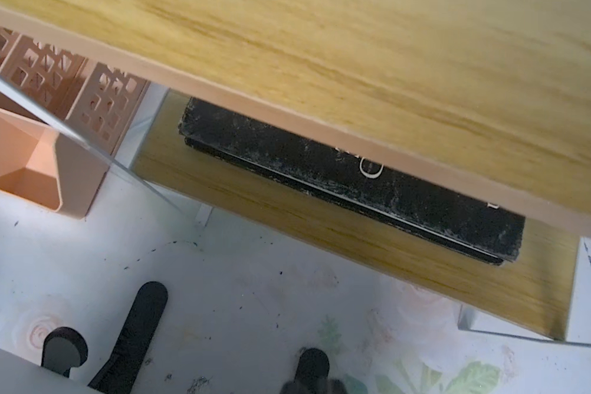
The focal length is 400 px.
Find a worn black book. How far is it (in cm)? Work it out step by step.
Location: (433, 212)
Edge pixels: (182, 118), (520, 244)
Size in pixels = sqrt((520 - 182)^2 + (244 - 118)^2) = 361 px
Actual size ≈ 21.5 cm
Distance from the camera = focal length * actual size / size in pixels = 400 * 21.5 / 361 = 23.8 cm
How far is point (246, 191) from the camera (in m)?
0.26
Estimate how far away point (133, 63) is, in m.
0.10
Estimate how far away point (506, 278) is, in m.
0.25
